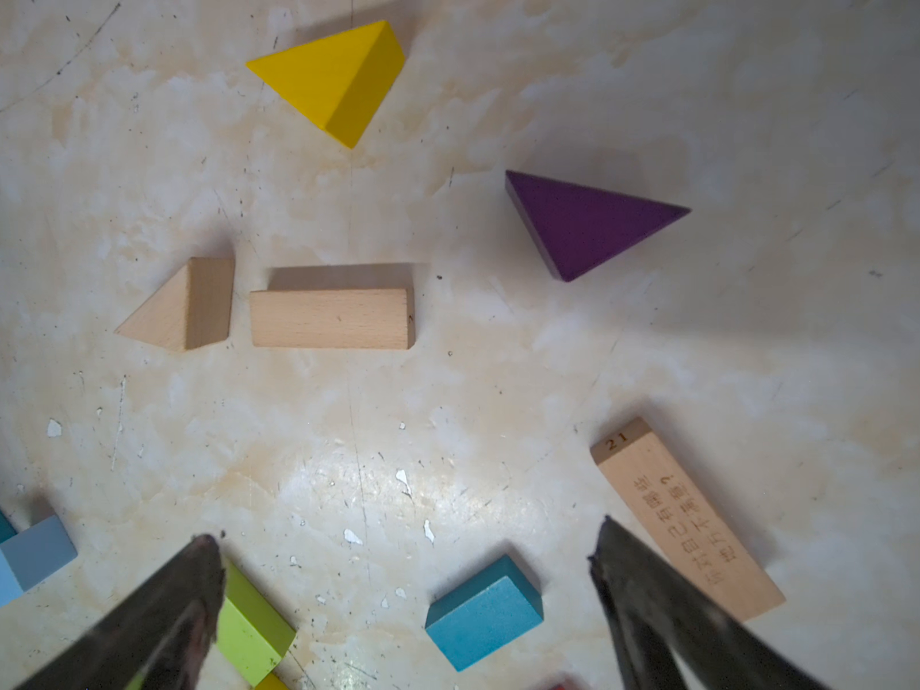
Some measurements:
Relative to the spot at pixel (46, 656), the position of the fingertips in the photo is higher.
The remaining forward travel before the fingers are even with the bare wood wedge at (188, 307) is 9.4 cm.
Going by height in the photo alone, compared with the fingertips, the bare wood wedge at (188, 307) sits higher.
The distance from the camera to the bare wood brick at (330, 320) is 16.9 cm.
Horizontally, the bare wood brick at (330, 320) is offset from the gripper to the left.
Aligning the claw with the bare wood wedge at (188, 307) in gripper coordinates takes 9.9 cm to the left and 2.2 cm up.
